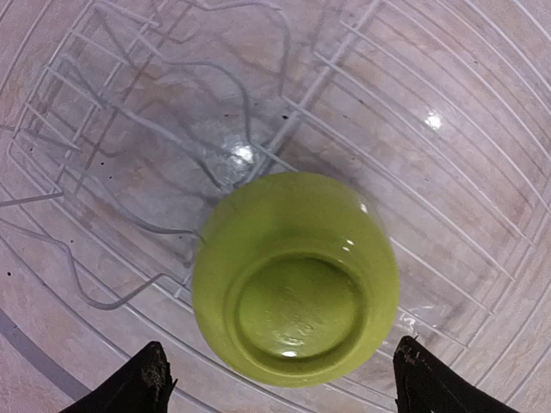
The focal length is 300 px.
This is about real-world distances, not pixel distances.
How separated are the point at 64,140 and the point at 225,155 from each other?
12.8 cm

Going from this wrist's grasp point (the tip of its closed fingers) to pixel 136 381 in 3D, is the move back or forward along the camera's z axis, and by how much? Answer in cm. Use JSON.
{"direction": "back", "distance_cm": 2.3}

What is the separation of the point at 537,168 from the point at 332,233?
20.6 centimetres

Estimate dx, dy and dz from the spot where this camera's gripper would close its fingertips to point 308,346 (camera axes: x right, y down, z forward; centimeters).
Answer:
(1.2, 0.7, 2.3)

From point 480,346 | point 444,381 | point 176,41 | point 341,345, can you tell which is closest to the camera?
point 444,381

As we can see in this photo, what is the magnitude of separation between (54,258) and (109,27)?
0.604 ft

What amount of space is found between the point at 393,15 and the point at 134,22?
0.605ft

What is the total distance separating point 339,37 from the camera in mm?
176

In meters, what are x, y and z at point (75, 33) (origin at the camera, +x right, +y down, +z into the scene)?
(-0.159, -0.137, 0.176)

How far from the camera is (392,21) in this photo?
17.3 cm

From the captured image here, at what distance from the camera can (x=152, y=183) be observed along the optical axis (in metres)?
0.188

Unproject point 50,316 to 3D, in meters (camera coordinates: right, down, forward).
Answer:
(-0.197, 0.095, 0.203)

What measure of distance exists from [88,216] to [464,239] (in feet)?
0.889

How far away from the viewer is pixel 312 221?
11.4cm

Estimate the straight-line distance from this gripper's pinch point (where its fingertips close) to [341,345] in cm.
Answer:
3.6

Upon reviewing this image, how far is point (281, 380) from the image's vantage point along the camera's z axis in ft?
0.392

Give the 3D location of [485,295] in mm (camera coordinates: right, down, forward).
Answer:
(163, 69, 193)

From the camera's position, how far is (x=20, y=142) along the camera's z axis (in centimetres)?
18.7

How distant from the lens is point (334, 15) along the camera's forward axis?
17.4 centimetres

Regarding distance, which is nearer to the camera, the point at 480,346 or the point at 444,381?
the point at 444,381

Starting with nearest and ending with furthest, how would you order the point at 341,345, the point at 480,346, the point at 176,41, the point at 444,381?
the point at 444,381 → the point at 341,345 → the point at 176,41 → the point at 480,346

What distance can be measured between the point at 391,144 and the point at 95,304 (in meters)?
0.244

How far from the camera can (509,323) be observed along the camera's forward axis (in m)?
0.196

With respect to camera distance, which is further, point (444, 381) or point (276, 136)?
point (276, 136)

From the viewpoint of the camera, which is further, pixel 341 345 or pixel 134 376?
pixel 341 345

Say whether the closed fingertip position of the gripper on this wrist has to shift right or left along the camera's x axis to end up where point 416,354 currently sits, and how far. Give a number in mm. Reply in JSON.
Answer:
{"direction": "right", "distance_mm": 41}

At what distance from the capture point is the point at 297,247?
11.0 centimetres
